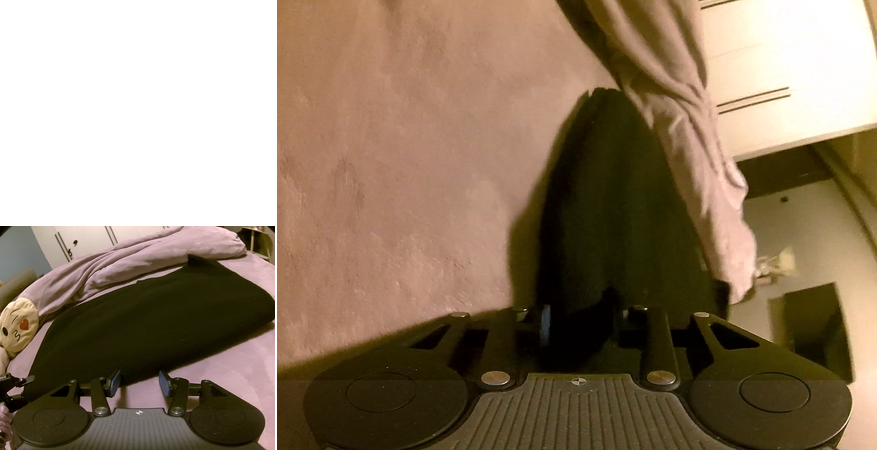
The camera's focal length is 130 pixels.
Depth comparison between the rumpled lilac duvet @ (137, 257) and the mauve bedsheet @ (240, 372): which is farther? rumpled lilac duvet
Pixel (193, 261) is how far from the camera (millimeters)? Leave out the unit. 286
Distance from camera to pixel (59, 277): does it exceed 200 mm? yes
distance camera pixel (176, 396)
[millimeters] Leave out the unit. 70
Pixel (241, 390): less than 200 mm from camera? yes
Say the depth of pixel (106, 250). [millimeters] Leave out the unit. 632
